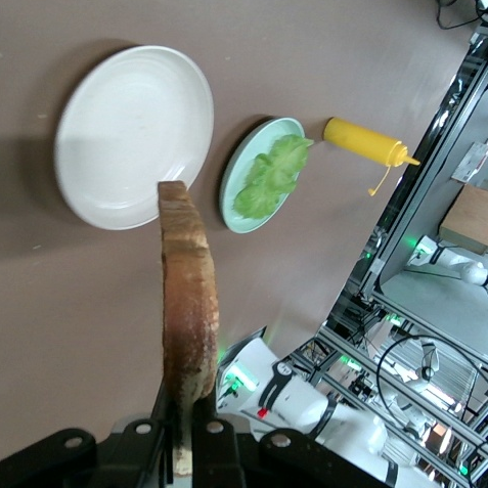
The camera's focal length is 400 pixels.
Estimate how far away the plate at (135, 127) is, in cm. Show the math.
True size ≈ 20.6 cm
Opposite edges: (65, 199), (201, 71)
Size in pixels = sqrt((201 - 65)^2 + (199 - 71)^2) = 187 px
Distance from the camera = focal length * true size / size in pixels = 400 * 20.6 / 187 = 44.1 cm
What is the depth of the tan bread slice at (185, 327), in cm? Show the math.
True size ≈ 1.8 cm
Opposite edges: (163, 328), (218, 327)
Size in pixels = sqrt((218 - 163)^2 + (328 - 327)^2) = 55 px
Distance from the camera = focal length * true size / size in pixels = 400 * 1.8 / 55 = 13.1 cm
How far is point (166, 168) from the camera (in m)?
0.492
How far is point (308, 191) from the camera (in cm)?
89.0
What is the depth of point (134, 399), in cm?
76.4
